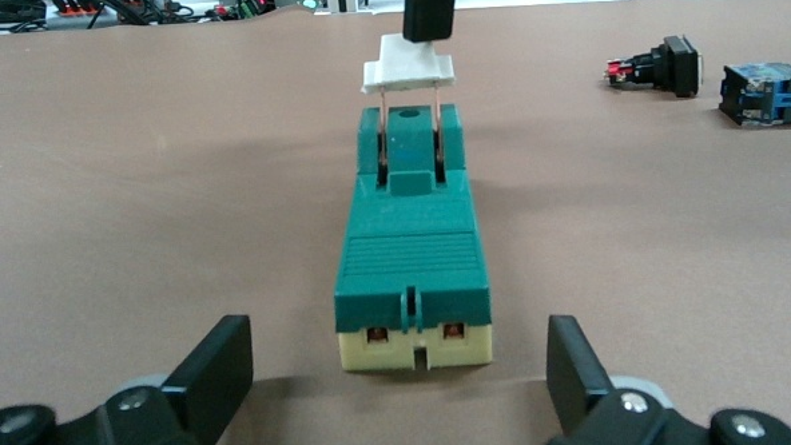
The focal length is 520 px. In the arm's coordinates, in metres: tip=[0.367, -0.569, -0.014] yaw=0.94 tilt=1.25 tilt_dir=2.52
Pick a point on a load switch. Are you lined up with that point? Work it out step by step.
Load switch: pixel (412, 241)
Spot straight below the gripper: (399, 347)
Error right in the image ≈ 0.005 m
Error up in the image ≈ 0.008 m
Image right, in the arm's axes = (cos(yaw), sin(yaw)) = (cos(0.94), sin(0.94)) = (0.590, 0.808)
Image up, in the arm's axes = (-sin(yaw), cos(yaw)) = (-0.808, 0.590)
Move = error right × image right + error up × image up = 0.005 × (0.590, 0.808) + 0.008 × (-0.808, 0.590) = (-0.004, 0.009) m
New position = tip + move = (0.367, -0.569) + (-0.004, 0.009) = (0.363, -0.560) m
Distance to move = √((-0.004)² + 0.009²) = 0.010 m
Lined up (within 0.02 m)? 0.010 < 0.02, so yes
